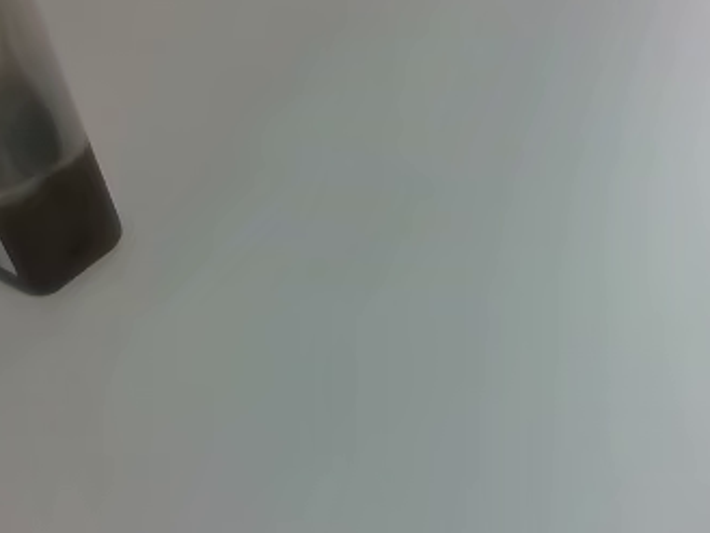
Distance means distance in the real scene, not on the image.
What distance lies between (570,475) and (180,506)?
114 millimetres

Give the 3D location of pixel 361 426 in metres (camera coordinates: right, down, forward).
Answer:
(0.002, 0.048, 0.392)

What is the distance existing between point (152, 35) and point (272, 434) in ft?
0.62

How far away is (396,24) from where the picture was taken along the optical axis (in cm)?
50.4

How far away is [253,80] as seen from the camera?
1.608 ft

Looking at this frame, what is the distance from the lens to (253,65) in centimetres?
49.5

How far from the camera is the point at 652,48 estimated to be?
48.5 cm

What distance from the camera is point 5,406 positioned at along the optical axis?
1.339 ft

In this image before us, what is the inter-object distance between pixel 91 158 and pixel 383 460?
131mm

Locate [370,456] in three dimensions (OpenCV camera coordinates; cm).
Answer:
(0.4, 5.7, 38.6)

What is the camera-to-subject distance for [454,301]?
419mm

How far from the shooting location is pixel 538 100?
47.2cm

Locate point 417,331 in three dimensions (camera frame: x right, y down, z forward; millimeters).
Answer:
(20, 21, 413)

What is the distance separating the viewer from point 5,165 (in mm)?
385

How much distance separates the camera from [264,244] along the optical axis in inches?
17.32

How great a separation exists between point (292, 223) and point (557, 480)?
0.431 ft

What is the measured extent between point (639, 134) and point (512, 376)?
4.44 inches

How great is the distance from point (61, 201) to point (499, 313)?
0.463ft
